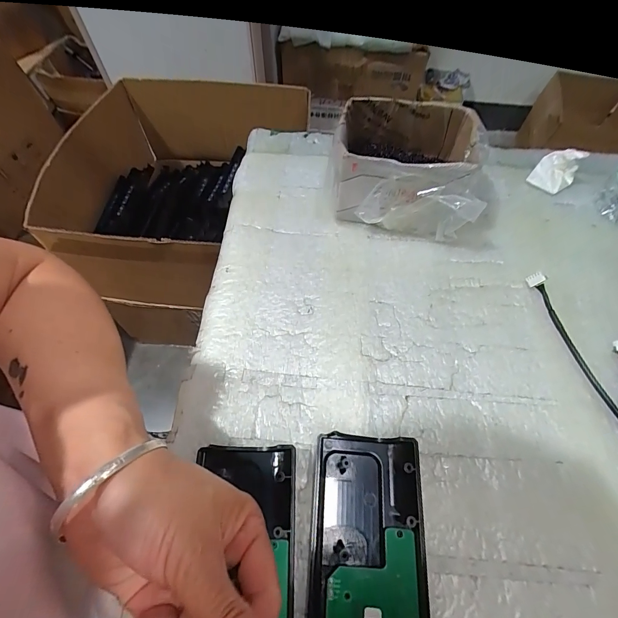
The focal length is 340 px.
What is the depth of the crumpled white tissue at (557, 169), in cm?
37.6
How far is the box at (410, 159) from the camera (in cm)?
33.7
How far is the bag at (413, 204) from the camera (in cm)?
32.0
